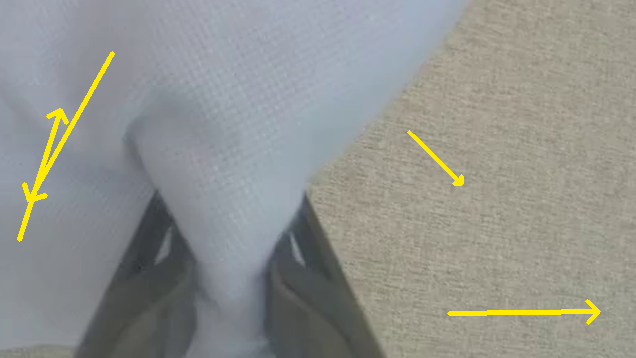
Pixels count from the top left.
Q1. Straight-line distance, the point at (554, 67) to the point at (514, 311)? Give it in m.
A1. 0.097

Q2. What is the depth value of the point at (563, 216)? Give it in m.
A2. 0.259

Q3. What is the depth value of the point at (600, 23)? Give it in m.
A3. 0.262

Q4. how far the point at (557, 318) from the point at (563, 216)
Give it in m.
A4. 0.041

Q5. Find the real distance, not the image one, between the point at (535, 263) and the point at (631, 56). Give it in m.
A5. 0.095

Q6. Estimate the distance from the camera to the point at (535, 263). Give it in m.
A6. 0.256

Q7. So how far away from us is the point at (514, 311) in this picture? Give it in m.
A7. 0.254

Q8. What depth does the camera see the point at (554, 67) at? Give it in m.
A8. 0.255

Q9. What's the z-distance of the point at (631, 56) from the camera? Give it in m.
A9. 0.269

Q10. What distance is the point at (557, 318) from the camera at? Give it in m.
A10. 0.262

